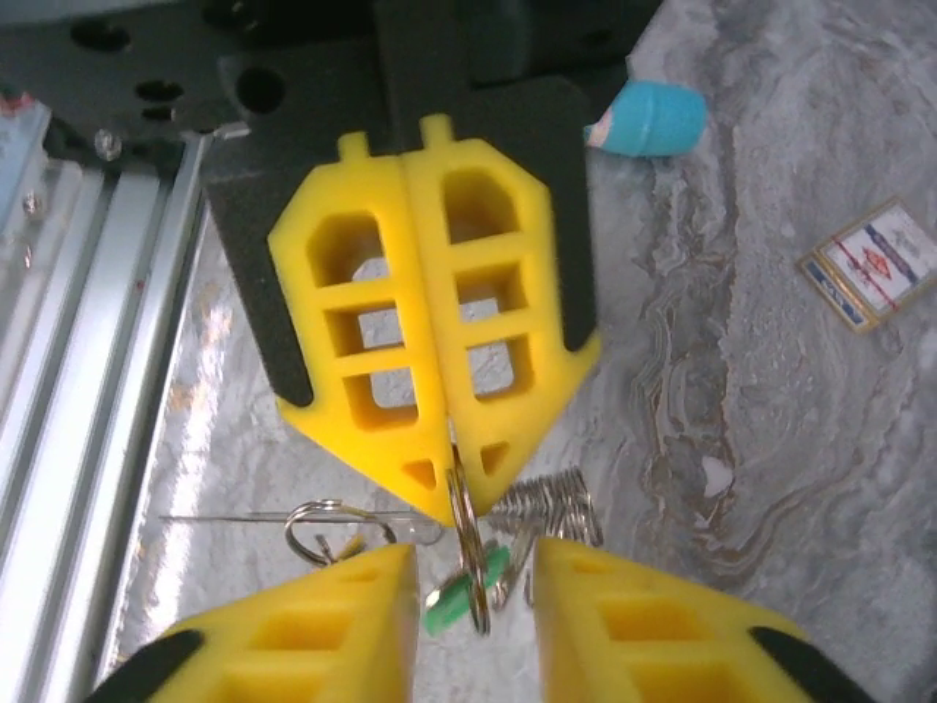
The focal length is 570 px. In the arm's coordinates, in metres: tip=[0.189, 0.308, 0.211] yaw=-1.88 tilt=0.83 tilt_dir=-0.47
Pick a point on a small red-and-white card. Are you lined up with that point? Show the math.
Small red-and-white card: at (876, 268)
Where the gripper would land, going straight down: (404, 575)
Offset right in the image ≈ 0.286 m
Offset up in the image ≈ 0.173 m
Image right, in the arm's axes = (cos(yaw), sin(yaw)) = (cos(-1.88), sin(-1.88)) = (-0.304, -0.953)
Image up, in the arm's axes = (-sin(yaw), cos(yaw)) = (0.953, -0.304)
Move = offset right · image right + offset up · image up = 0.286 · (-0.304, -0.953) + 0.173 · (0.953, -0.304) = (0.078, -0.325) m
Target = tip + move = (0.189, 0.308) + (0.078, -0.325) = (0.267, -0.017) m
Length of the move = √(0.078² + (-0.325)²) = 0.334 m
Lined up (within 0.02 m)? 0.334 ≥ 0.02, so no
